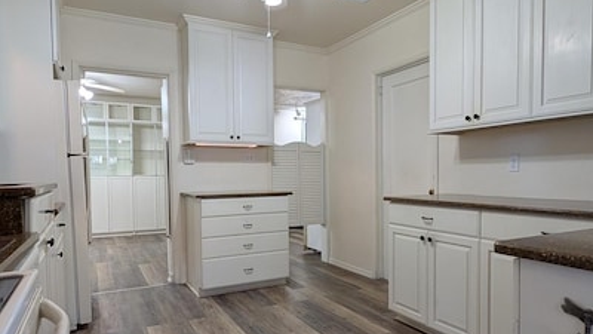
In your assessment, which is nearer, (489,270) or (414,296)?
(489,270)

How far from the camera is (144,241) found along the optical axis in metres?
5.83

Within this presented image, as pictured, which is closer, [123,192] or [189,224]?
[189,224]

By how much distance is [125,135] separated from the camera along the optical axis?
21.3 feet

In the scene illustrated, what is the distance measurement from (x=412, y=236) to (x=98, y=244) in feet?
15.9

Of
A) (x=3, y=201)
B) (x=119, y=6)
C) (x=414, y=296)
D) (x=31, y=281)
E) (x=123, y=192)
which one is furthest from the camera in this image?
(x=123, y=192)

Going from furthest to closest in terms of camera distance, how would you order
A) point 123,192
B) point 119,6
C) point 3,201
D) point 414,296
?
point 123,192, point 119,6, point 414,296, point 3,201

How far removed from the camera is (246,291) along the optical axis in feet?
11.2

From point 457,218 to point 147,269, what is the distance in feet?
11.0

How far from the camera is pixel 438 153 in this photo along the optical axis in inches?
124

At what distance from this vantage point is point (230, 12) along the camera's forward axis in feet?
11.5

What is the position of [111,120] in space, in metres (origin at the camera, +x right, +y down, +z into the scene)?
(-3.01, -0.73, 6.38)

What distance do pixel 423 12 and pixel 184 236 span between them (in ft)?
9.56

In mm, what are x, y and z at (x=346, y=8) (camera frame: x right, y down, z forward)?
(428, -1359, 3437)

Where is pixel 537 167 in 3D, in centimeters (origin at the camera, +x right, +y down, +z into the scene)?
(147, 1, 238)

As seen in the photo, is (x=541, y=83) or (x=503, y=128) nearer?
(x=541, y=83)

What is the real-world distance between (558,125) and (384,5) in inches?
69.4

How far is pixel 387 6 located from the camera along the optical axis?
3.42 meters

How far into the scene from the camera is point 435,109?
273cm

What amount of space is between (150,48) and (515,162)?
3.17 meters

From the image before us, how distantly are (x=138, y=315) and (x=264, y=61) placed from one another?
2.55 m

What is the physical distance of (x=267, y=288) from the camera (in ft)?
11.4

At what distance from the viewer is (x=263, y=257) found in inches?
138
